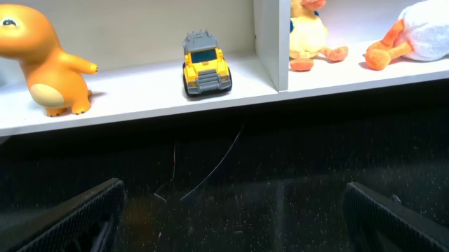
<question>Toward the orange toy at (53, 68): must the yellow plastic toy truck shift left or right in the frame?</question>
<answer>left</answer>
<question>Does the yellow plastic toy truck come in narrower than 10cm? Answer yes or no.</question>
<answer>yes</answer>
